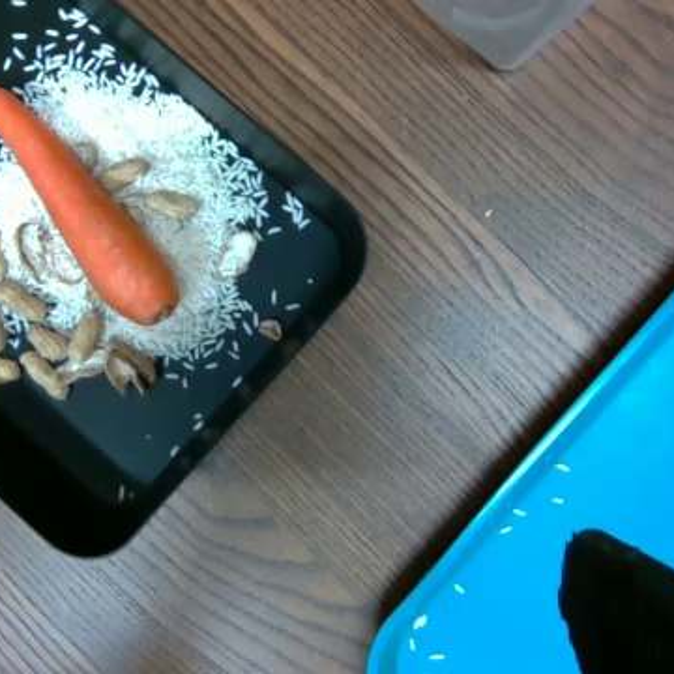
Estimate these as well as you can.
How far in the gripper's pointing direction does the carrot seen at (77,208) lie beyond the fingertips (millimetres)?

169

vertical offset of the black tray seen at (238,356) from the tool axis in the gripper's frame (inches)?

down 2.2

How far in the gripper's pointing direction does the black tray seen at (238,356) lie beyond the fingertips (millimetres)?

171

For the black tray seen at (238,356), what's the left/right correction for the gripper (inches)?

left 0.6

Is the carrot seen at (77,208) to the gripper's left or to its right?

left

